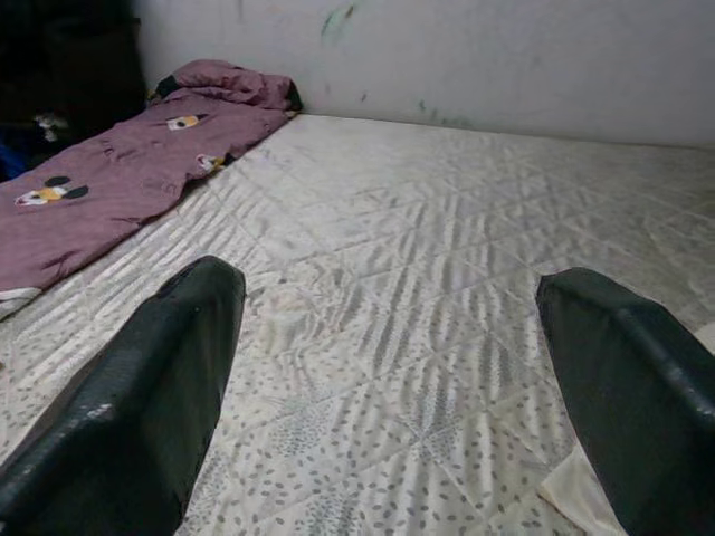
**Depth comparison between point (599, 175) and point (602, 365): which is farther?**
point (599, 175)

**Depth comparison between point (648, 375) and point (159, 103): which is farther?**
point (159, 103)

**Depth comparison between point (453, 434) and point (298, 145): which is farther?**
point (298, 145)

